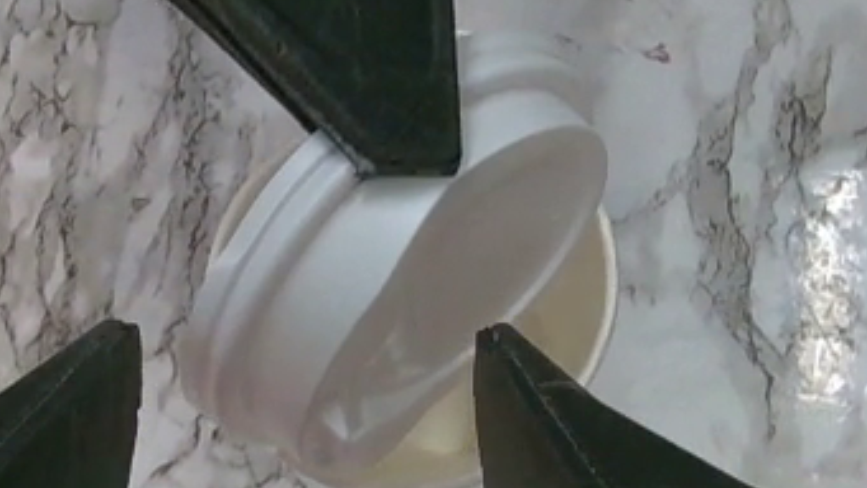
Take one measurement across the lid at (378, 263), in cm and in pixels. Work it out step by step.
Actual size: about 8.5 cm
Endpoints: (227, 426), (567, 61)
Size in the image = sqrt((567 - 227)^2 + (426 - 61)^2) = 499 px
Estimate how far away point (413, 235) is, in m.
0.146
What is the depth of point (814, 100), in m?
0.318
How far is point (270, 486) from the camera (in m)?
0.316
